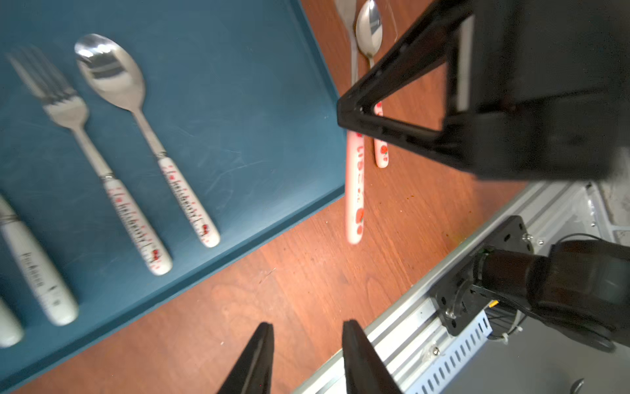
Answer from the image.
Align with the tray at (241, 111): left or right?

left

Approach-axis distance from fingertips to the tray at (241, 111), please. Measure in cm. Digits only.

16.3

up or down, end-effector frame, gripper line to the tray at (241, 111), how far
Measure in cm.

up 6.3

